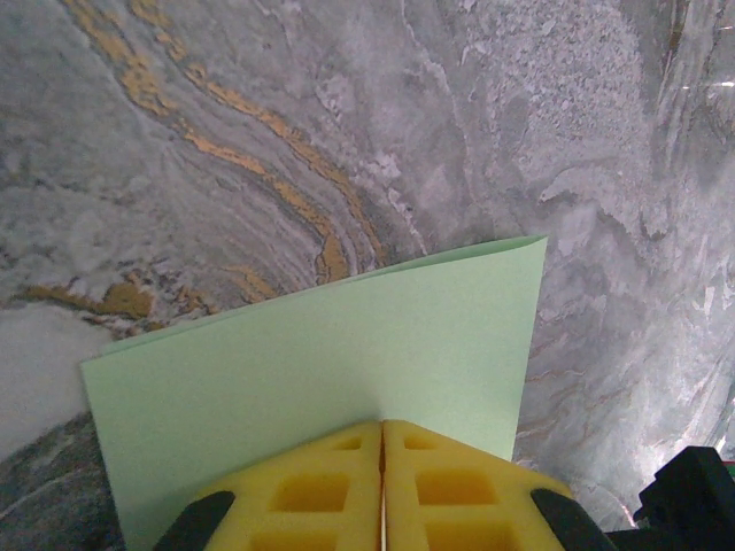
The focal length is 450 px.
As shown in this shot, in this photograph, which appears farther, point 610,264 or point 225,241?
point 610,264

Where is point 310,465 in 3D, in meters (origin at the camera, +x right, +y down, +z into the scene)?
(-0.010, 0.030, 0.071)

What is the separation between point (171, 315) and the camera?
0.059 meters

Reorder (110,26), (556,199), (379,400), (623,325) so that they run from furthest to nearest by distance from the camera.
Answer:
(623,325) > (556,199) > (379,400) > (110,26)

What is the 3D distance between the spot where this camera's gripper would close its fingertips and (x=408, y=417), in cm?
0.9

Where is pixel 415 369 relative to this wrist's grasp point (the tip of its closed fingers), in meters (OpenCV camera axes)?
(0.008, -0.015, 0.003)

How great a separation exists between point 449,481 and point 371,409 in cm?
2.3

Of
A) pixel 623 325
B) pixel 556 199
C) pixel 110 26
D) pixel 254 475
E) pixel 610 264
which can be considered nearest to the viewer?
pixel 110 26

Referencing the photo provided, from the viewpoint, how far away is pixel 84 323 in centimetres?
5.2

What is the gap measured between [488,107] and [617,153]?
73 mm

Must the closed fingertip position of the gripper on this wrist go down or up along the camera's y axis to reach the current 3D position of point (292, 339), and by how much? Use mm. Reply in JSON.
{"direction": "up", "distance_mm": 25}

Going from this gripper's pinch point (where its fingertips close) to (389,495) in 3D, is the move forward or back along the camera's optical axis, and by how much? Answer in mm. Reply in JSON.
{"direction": "back", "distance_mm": 31}

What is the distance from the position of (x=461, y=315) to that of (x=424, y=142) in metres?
0.040

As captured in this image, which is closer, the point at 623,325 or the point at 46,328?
the point at 46,328

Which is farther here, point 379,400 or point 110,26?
point 379,400

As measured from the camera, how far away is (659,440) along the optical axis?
302 millimetres

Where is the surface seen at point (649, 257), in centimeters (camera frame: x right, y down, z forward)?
(11.8, -0.8, 19.1)

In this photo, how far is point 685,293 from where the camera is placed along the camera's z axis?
25.2 centimetres

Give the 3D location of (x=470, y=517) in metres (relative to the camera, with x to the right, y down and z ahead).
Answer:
(0.012, 0.031, 0.057)

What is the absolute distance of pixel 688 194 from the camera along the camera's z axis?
8.24 inches

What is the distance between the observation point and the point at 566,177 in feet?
0.407

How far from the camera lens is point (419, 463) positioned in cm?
7.1

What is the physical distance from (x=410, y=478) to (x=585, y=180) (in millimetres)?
105

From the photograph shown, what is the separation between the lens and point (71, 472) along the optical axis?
0.055 metres

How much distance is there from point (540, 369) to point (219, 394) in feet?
0.353

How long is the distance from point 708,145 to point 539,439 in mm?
167

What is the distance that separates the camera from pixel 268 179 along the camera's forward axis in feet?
0.209
